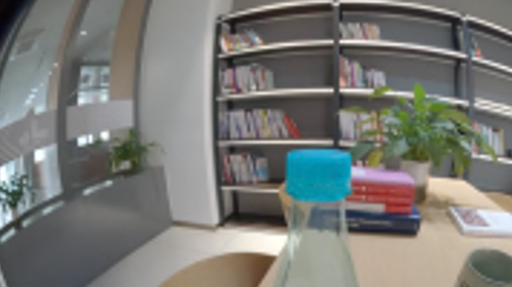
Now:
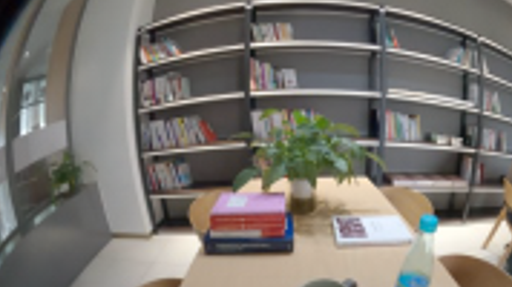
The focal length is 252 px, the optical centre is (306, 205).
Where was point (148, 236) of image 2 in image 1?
[213, 228]
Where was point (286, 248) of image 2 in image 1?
[411, 229]
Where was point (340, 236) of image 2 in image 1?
[465, 223]
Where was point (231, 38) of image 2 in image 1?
[318, 34]
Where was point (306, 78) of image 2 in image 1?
[394, 81]
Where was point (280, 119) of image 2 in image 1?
[369, 119]
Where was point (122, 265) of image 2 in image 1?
[180, 252]
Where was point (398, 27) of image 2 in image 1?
[477, 38]
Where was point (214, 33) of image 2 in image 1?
[299, 28]
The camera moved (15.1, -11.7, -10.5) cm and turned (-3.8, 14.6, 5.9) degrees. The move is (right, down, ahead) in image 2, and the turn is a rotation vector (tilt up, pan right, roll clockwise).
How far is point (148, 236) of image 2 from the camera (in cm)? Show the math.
Match in image 1: (213, 228)
Lens distortion: too large to triangulate
Depth by eye ~ 216.2 cm
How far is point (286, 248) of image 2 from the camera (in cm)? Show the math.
Match in image 1: (411, 229)
Lens distortion: too large to triangulate
Depth by eye ~ 68.0 cm
